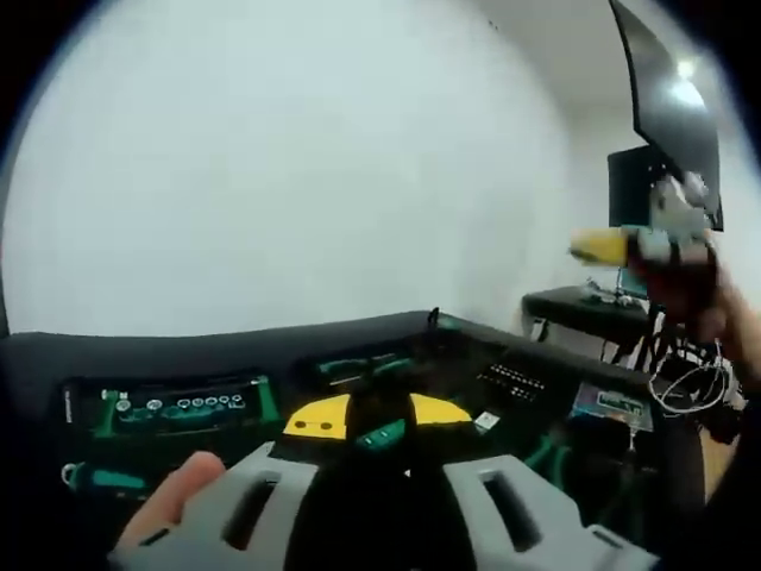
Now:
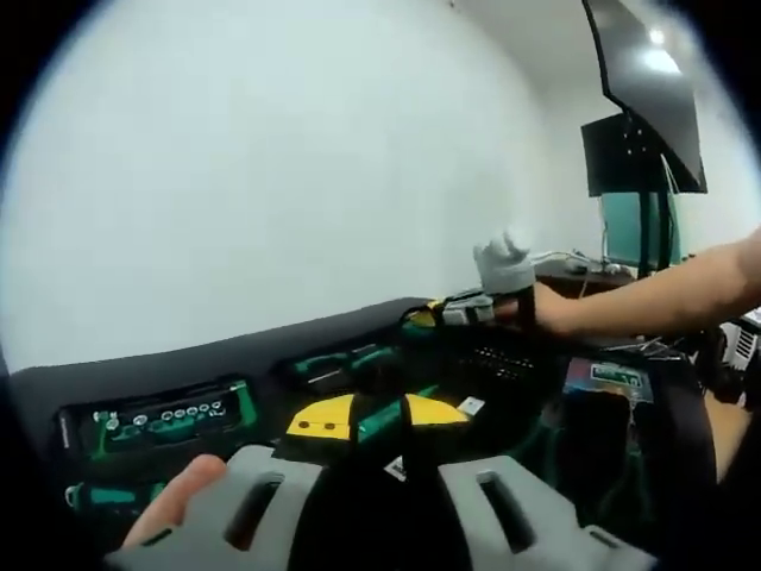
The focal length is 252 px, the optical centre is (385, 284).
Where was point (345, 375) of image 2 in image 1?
[365, 381]
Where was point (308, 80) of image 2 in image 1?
[349, 86]
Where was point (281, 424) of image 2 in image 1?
hidden
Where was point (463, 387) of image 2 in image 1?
[479, 402]
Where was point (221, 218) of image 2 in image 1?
[252, 213]
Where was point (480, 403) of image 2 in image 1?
[495, 419]
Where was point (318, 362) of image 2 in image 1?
[339, 365]
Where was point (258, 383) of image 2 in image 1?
[279, 380]
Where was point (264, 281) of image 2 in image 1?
[288, 280]
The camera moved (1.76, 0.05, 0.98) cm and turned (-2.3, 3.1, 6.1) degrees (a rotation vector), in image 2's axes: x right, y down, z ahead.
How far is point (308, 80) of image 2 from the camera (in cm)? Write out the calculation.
In image 1: (349, 86)
Lens distortion: too large to triangulate
Depth by eye ≈ 40.5 cm
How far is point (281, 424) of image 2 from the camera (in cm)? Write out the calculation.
In image 1: hidden, so can't triangulate
Depth by eye ≈ 15.7 cm
